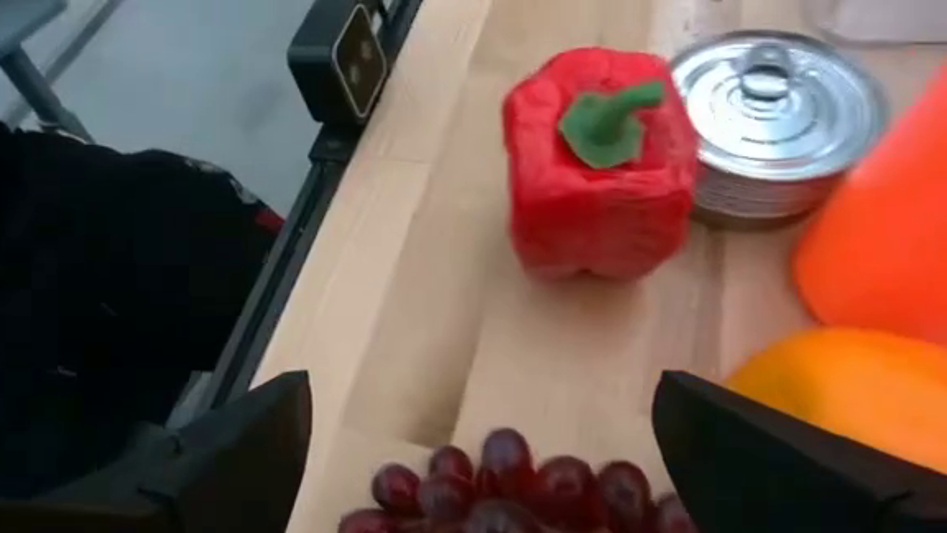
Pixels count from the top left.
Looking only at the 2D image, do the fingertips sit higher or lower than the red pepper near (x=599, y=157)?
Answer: In the 2D image, the fingertips appear lower than the red pepper near (x=599, y=157).
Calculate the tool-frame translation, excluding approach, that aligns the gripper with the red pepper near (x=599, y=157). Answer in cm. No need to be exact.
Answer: It's 4 centimeters to the right and 4 centimeters up.
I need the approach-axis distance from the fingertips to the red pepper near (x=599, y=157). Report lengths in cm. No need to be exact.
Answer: I'd say 7 centimeters.
